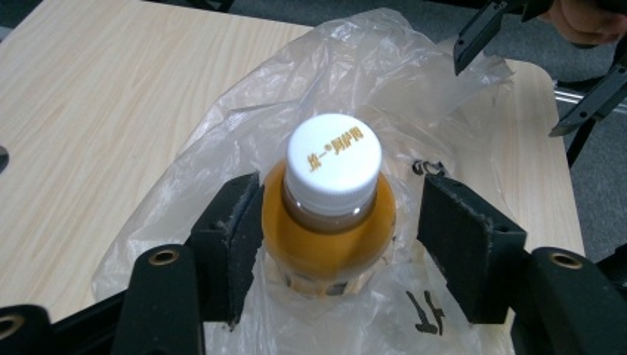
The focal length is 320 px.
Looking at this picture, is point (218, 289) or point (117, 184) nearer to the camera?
point (218, 289)

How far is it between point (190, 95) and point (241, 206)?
27.8cm

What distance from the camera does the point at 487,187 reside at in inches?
11.01

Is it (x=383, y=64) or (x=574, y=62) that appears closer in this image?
(x=383, y=64)

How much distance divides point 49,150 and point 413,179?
325 millimetres

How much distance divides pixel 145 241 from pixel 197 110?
0.180 metres

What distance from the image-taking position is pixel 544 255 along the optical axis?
0.216ft

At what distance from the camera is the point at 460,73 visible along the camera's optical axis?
221 mm

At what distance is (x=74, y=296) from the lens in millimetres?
230

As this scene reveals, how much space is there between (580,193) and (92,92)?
1239 mm

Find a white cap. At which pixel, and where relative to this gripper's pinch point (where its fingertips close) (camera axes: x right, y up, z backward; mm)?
(336, 157), offset (-3, 13, 21)

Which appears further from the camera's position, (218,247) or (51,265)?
(51,265)

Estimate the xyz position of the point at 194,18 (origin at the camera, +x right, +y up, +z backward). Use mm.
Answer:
(-141, 189, -378)

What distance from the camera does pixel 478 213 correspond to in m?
0.075

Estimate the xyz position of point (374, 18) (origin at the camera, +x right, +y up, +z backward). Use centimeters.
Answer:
(4.3, 11.2, -22.6)

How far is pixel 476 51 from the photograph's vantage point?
20.3cm

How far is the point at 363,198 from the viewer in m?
0.097

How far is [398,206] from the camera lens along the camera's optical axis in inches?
9.47
